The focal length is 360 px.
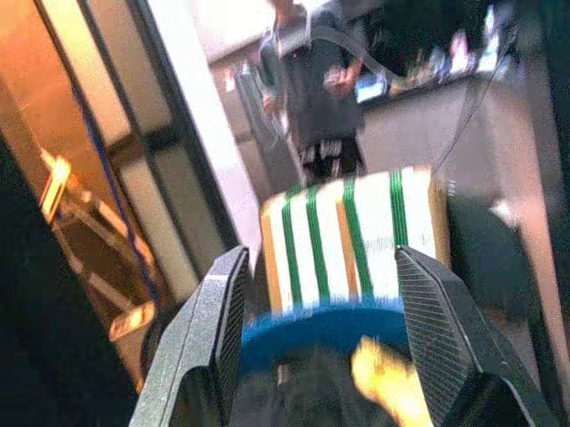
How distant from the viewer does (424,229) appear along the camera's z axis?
0.421 metres

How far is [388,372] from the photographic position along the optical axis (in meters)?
0.370

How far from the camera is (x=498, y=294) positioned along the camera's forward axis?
449mm

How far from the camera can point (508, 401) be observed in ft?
0.209

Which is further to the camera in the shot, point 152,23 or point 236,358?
point 152,23

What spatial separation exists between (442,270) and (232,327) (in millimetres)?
54

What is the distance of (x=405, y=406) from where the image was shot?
316mm

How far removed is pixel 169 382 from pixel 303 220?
1.410ft

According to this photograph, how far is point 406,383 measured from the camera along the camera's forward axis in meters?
0.345

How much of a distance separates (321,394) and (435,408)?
0.917 feet

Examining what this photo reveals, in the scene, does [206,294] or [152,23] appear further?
[152,23]

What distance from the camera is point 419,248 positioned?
1.386ft

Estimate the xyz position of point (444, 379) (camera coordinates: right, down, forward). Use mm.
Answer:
(35, 37, 78)

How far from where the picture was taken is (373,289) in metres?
0.444

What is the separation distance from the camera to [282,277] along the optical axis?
1.657 feet

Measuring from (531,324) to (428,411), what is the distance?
45.6 centimetres

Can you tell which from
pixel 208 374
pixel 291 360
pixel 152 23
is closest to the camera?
pixel 208 374

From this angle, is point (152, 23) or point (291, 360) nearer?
point (291, 360)

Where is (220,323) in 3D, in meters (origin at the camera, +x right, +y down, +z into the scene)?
(-0.014, 0.025, 0.078)

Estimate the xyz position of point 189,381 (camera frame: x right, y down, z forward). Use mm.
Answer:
(-18, 33, 68)

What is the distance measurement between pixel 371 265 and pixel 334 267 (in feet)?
0.162

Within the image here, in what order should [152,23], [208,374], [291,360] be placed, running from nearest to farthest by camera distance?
[208,374] < [291,360] < [152,23]

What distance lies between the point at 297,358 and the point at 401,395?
0.123 m
